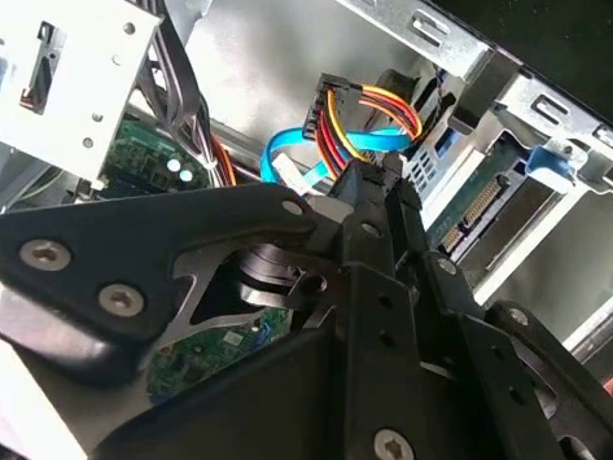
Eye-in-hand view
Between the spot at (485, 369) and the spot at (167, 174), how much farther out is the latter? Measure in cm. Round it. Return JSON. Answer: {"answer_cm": 25}
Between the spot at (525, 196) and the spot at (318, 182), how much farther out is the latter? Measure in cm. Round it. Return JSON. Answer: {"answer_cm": 10}
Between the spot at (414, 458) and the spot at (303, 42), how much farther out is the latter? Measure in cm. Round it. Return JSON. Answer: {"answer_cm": 24}
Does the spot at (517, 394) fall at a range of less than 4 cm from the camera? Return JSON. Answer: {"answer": false}
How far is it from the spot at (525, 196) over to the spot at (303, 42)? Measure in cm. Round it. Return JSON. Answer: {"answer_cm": 18}
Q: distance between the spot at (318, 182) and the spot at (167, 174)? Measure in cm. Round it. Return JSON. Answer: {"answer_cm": 11}
